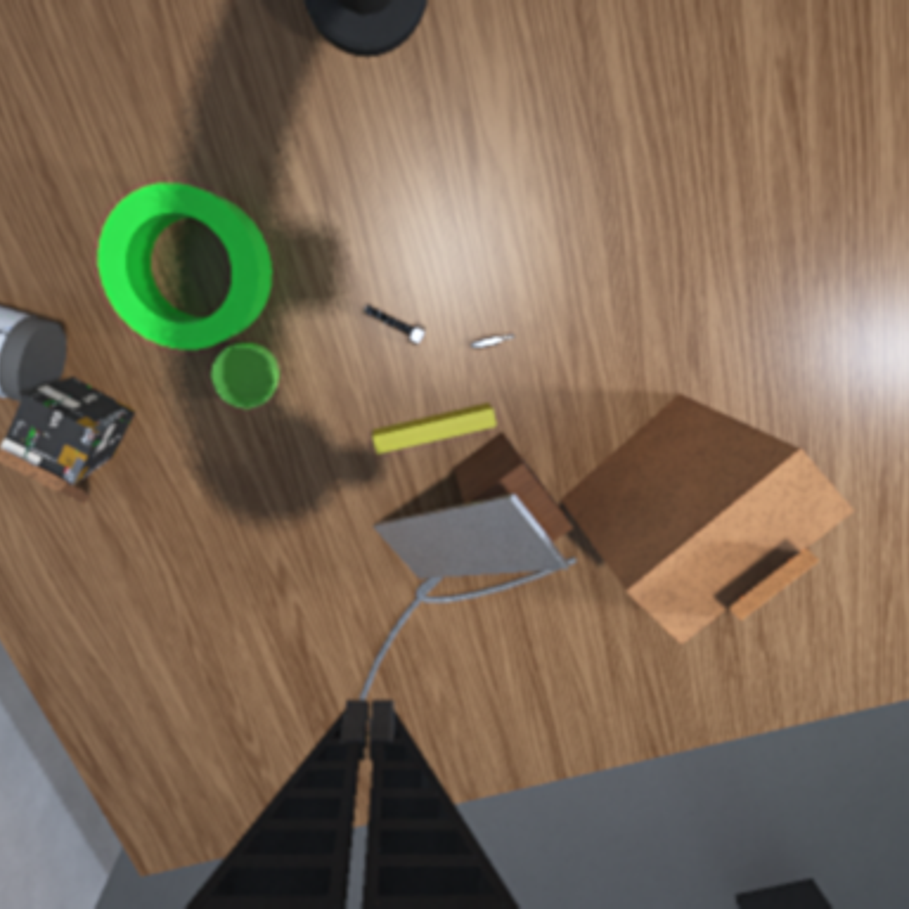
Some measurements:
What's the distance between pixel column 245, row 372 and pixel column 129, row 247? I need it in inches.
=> 5
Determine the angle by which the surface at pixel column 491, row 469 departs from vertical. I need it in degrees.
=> 1
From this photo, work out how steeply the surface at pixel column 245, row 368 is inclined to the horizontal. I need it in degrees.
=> 0
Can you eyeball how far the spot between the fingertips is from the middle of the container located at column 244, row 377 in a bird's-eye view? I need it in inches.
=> 5
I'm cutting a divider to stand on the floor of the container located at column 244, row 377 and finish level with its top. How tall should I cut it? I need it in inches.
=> 1
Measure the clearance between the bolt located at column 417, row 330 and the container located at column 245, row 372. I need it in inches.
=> 3
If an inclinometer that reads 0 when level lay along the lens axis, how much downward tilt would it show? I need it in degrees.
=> 71
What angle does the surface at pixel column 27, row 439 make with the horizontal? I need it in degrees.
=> 0
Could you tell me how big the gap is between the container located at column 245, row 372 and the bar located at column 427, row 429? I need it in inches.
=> 3
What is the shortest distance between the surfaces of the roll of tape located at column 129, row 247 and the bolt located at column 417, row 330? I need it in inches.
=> 3
